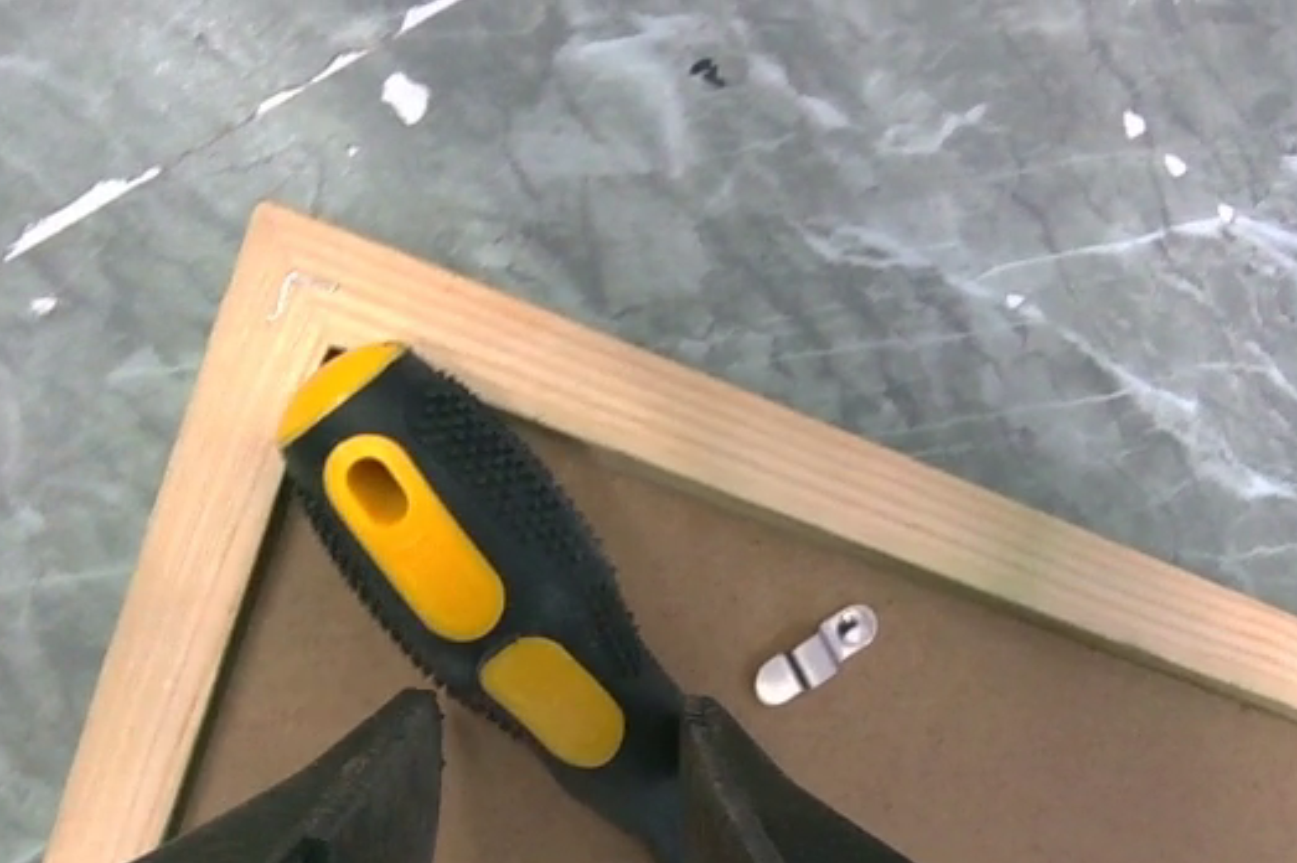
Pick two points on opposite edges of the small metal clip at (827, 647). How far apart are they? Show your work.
Actual span ≈ 2.3 cm
Opposite edges: (759, 696), (873, 616)
Span in pixels = √((873 - 759)² + (696 - 616)²) = 139 px
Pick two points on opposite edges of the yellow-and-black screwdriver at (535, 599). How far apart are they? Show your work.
Actual span ≈ 2.7 cm
Opposite edges: (446, 688), (594, 541)
Span in pixels = √((594 - 446)² + (688 - 541)²) = 209 px
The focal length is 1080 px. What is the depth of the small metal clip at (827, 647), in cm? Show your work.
Distance from the camera = focal length × actual span / span in pixels = 1080 × 2.3 / 139 = 17.9 cm
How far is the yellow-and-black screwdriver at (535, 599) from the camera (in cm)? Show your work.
Distance from the camera = focal length × actual span / span in pixels = 1080 × 2.7 / 209 = 14.0 cm
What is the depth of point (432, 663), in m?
0.139
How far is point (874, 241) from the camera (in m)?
0.177
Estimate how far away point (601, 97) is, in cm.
16.4
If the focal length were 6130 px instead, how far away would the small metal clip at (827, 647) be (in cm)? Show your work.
Distance from the camera = focal length × actual span / span in pixels = 6130 × 2.3 / 139 = 101.4 cm
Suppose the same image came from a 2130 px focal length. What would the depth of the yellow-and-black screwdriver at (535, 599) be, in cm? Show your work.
Distance from the camera = focal length × actual span / span in pixels = 2130 × 2.7 / 209 = 27.5 cm
